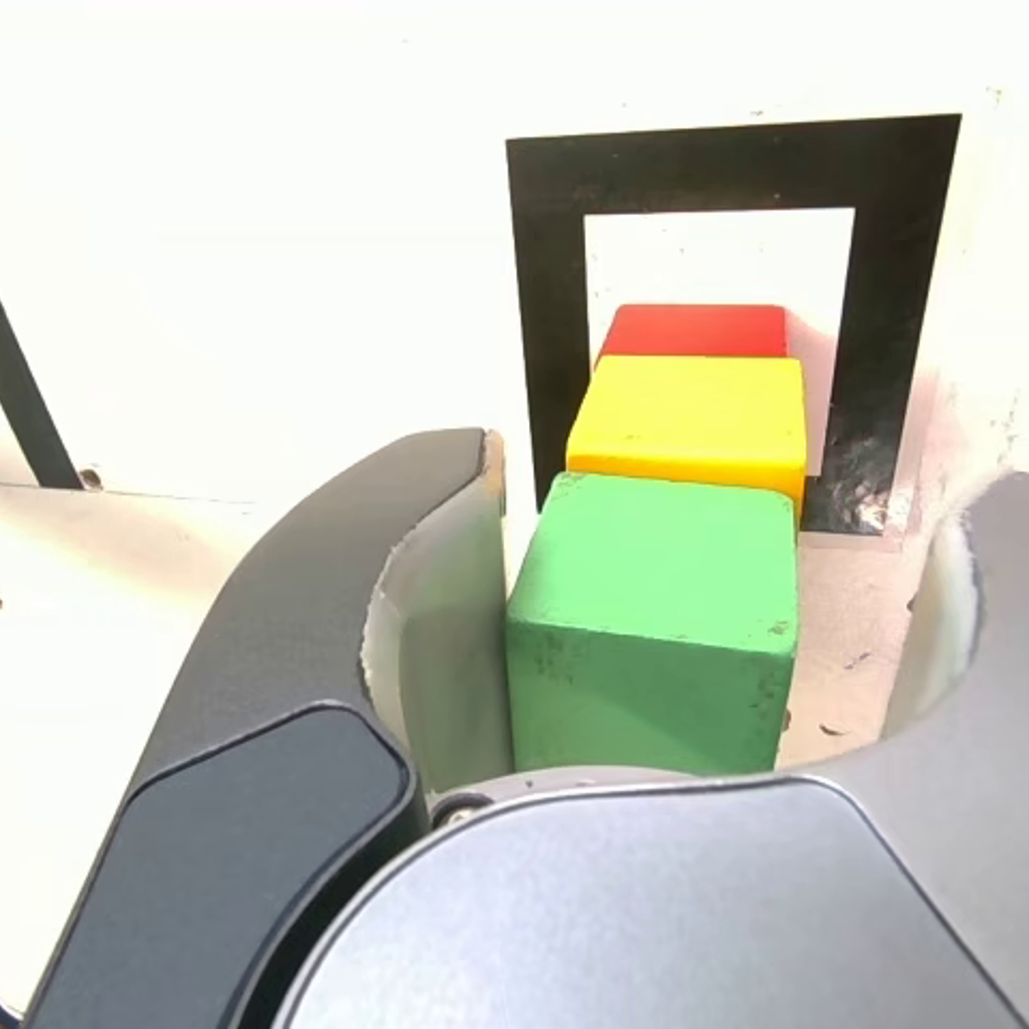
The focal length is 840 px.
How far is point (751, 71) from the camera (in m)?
0.177
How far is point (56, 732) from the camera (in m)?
0.405
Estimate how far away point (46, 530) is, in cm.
32.3
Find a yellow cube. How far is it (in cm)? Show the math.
Location: (682, 419)
Endpoints: (586, 395), (805, 440)
Size in the image = √((805 − 586)² + (440 − 395)²) = 224 px
Physical size ≈ 4.2 cm
Distance = focal length × physical size / size in the image = 840 × 4.2 / 224 = 15.8 cm
